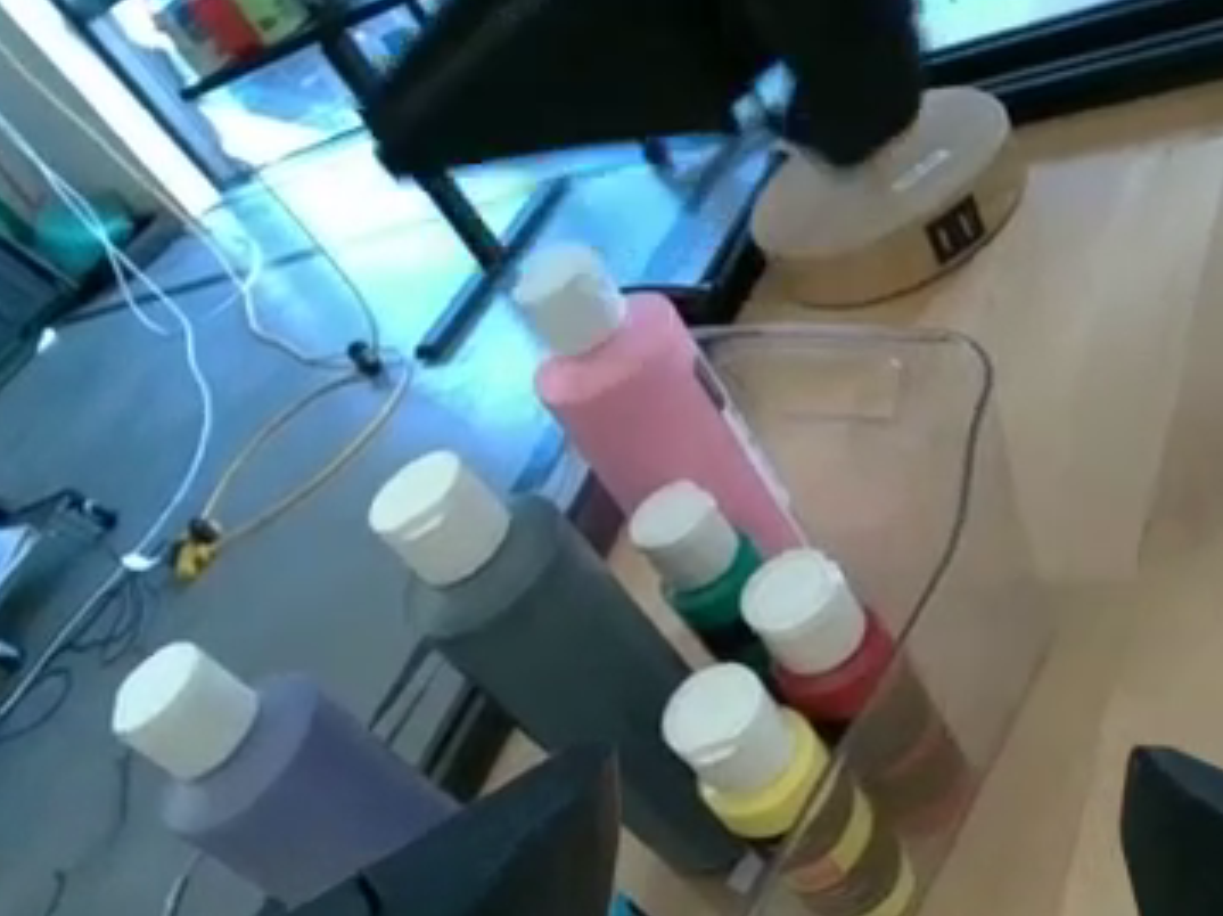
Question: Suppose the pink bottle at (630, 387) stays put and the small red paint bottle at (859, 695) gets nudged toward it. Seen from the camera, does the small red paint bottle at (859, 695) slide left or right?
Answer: Left.

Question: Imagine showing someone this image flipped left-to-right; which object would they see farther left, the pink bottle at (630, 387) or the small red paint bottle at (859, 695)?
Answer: The small red paint bottle.

